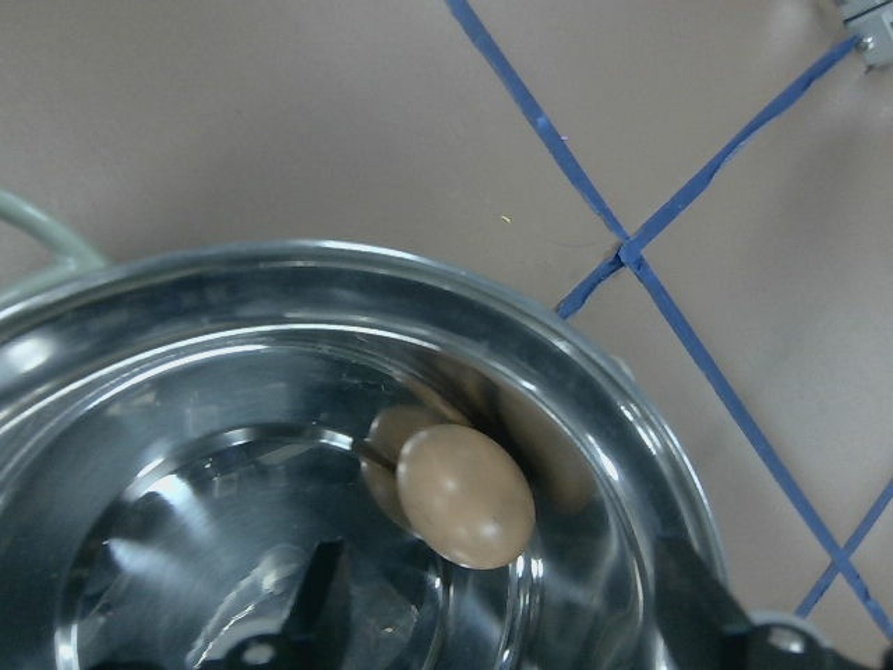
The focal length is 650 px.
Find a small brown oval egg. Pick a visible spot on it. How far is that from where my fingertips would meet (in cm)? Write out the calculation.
Where the fingertips would meet: pixel (500, 569), depth: about 16.0 cm
Small brown oval egg: pixel (466, 499), depth: about 21.9 cm
Ahead = object depth - fingertip depth = 21.9 - 16.0 = 5.9 cm
Right of the fingertips: about -0.7 cm
Down from the fingertips: about -0.2 cm
Total distance = sqrt(ahead^2 + right^2 + down^2) = sqrt(5.9^2 + (-0.7)^2 + (-0.2)^2) = 5.9 cm
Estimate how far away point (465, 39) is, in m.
0.299
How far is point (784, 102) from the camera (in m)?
0.371
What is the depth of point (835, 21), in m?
0.385
